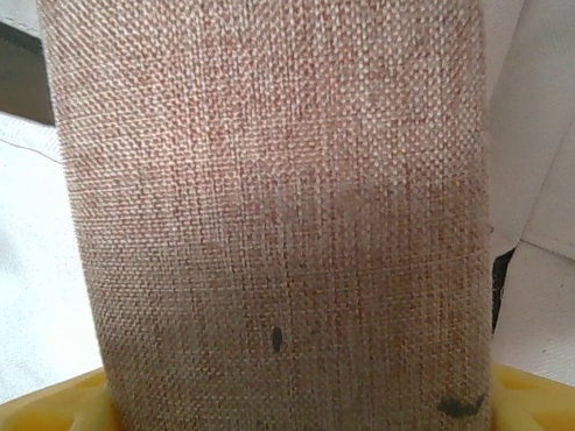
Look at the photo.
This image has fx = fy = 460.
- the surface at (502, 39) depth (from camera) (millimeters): 132
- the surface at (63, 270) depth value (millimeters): 194
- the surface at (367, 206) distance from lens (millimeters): 62
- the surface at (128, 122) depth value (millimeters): 63
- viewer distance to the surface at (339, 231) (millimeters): 63
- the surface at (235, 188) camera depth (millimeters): 63
